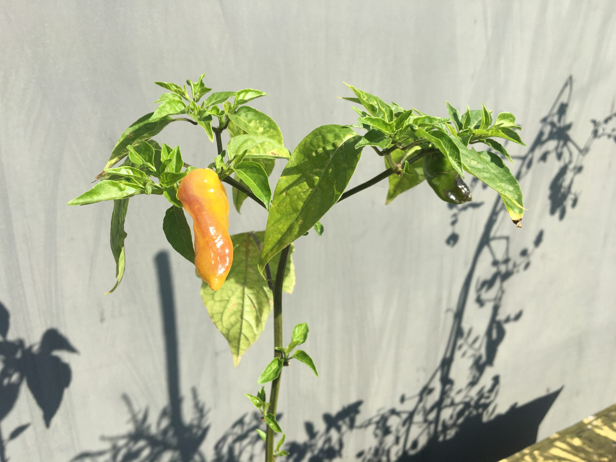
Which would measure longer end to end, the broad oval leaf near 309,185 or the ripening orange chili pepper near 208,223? The broad oval leaf.
